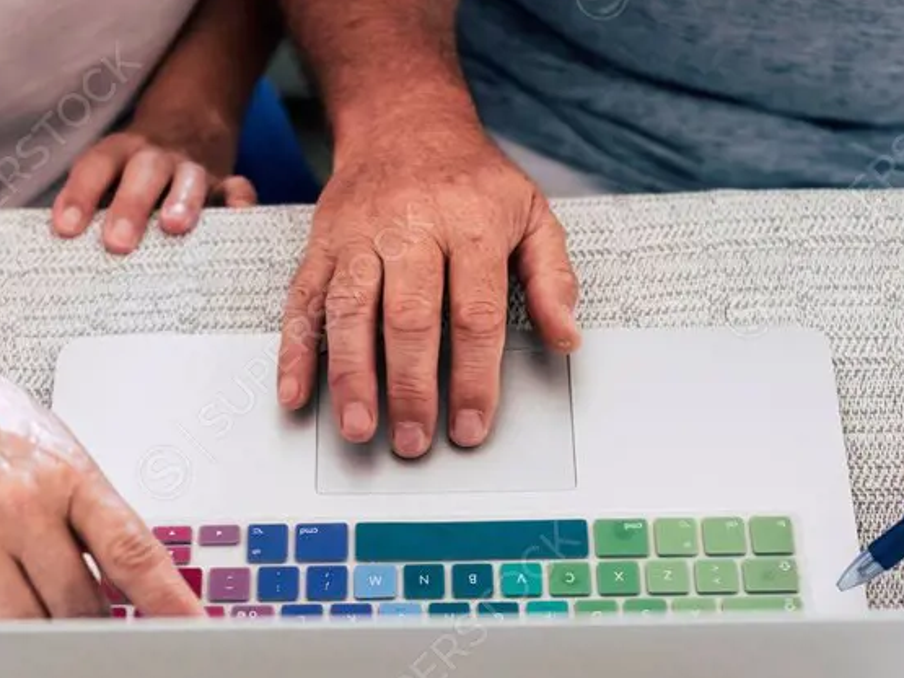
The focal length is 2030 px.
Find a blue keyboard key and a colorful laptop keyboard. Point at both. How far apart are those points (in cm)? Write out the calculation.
Blue keyboard key: pixel (476, 540), depth ≈ 73.5 cm
Colorful laptop keyboard: pixel (489, 566), depth ≈ 72.9 cm
Gap in the image plane ≈ 1.0 cm
Depth gap = 73.5 − 72.9 = 0.6 cm
Total distance = √(gap in the image plane² + depth gap²) = √(1.0² + 0.6²) = 1.2 cm
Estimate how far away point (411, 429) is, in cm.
76.2
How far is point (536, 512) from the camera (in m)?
0.744
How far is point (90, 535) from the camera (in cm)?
67.6
